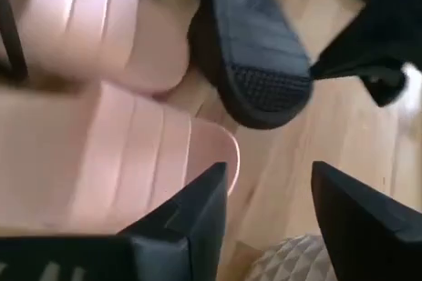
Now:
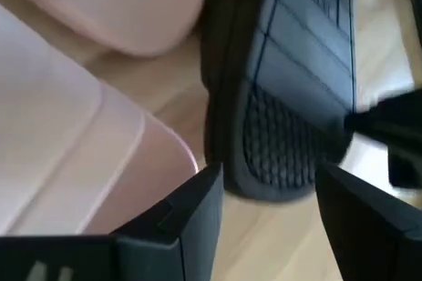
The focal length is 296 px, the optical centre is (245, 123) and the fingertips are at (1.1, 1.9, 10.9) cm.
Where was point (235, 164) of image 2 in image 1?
[247, 109]
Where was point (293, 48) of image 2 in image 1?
[249, 39]
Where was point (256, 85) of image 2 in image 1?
[234, 65]
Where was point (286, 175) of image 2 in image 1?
[284, 102]
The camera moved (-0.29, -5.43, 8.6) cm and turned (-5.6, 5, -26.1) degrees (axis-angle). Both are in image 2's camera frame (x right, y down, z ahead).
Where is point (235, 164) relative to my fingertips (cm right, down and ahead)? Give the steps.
Same point in image 1: (247, 109)
Lens distortion: small
Corrected for the turn = (247, 109) rotated by (5.6, -5, 26.1) degrees = (234, 77)
Parallax in y = 77 - 164 = -87 px
Pixels from centre = 77 - 123 = -46 px
Depth = (focal length · move down - pixels from centre · move ahead) / parallax = (296 · (-5.43) - (-46) · 8.6) / (-87) = (-1607.28 - (-395.6)) / (-87) = -1211.68 / (-87) = 13.9 cm
Right of the camera = (x - centre x) · depth / focal length = (235 - 245) · 13.9 / 296 = -0.5 cm
Down from the camera = (y - centre y) · depth / focal length = (164 - 123) · 13.9 / 296 = 1.9 cm
From the fingertips = (right, down, depth) - fingertips = (-0.5, 1.9, 13.9) - (1.1, 1.9, 10.9) = (-1.6, 0.0, 3.0) cm
Between the fingers? no
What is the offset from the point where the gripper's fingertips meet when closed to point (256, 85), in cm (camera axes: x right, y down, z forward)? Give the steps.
Same point in image 1: (234, 65)
Lens distortion: small
Corrected for the turn = (234, 65) rotated by (5.6, -5, 26.1) degrees = (242, 30)
Parallax in y = 30 - 85 = -55 px
Pixels from centre = 30 - 123 = -93 px
Depth = (focal length · move down - pixels from centre · move ahead) / parallax = (296 · (-5.43) - (-93) · 8.6) / (-55) = (-1607.28 - (-799.8)) / (-55) = -807.48 / (-55) = 14.7 cm
Right of the camera = (x - centre x) · depth / focal length = (256 - 245) · 14.7 / 296 = 0.5 cm
Down from the camera = (y - centre y) · depth / focal length = (85 - 123) · 14.7 / 296 = -1.9 cm
From the fingertips = (right, down, depth) - fingertips = (0.5, -1.9, 14.7) - (1.1, 1.9, 10.9) = (-0.6, -3.8, 3.8) cm
Between the fingers? no
